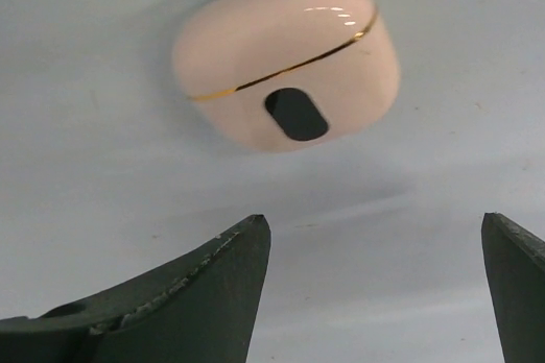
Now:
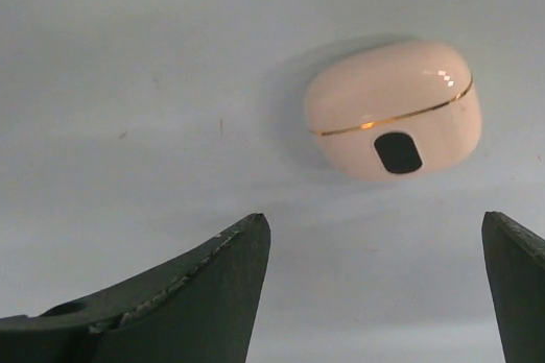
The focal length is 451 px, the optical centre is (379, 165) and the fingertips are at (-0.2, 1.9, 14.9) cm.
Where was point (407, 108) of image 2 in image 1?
[297, 56]
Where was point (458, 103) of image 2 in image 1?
[361, 46]
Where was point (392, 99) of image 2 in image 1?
[276, 47]
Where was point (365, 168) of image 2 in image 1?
[262, 137]
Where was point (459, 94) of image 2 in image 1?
[360, 33]
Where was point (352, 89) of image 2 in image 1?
[224, 38]
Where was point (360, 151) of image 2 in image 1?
[251, 117]
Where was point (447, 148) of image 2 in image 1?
[357, 104]
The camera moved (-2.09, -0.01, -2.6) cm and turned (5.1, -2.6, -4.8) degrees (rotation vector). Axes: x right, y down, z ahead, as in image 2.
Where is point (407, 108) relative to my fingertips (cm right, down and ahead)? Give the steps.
Same point in image 1: (297, 56)
Lens distortion: small
Without the rotation = (297, 56) rotated by (-5.1, 2.6, 4.8) degrees = (327, 93)
Parallax in x = 327 - 407 = -80 px
Pixels from centre = 327 - 379 = -52 px
Depth = (focal length * move right - pixels from centre * move ahead) / parallax = (451 * (-2.09) - (-52) * (-2.6)) / (-80) = (-942.59 - 135.2) / (-80) = -1077.79 / (-80) = 13.5 cm
Right of the camera = (x - centre x) * depth / focal length = (407 - 379) * 13.5 / 451 = 0.8 cm
Down from the camera = (y - centre y) * depth / focal length = (108 - 165) * 13.5 / 451 = -1.7 cm
Offset = (right, down, depth) - fingertips = (0.8, -1.7, 13.5) - (-0.2, 1.9, 14.9) = (1.0, -3.6, -1.4) cm
Between the fingers? no
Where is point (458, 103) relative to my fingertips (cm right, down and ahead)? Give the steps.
Same point in image 1: (361, 46)
Lens distortion: small
Without the rotation = (361, 46) rotated by (-5.1, 2.6, 4.8) degrees = (390, 88)
Parallax in x = 390 - 458 = -68 px
Pixels from centre = 390 - 379 = 11 px
Depth = (focal length * move right - pixels from centre * move ahead) / parallax = (451 * (-2.09) - 11 * (-2.6)) / (-68) = (-942.59 - (-28.6)) / (-68) = -913.99 / (-68) = 13.4 cm
Right of the camera = (x - centre x) * depth / focal length = (458 - 379) * 13.4 / 451 = 2.3 cm
Down from the camera = (y - centre y) * depth / focal length = (103 - 165) * 13.4 / 451 = -1.8 cm
Offset = (right, down, depth) - fingertips = (2.3, -1.8, 13.4) - (-0.2, 1.9, 14.9) = (2.5, -3.7, -1.5) cm
Between the fingers? no
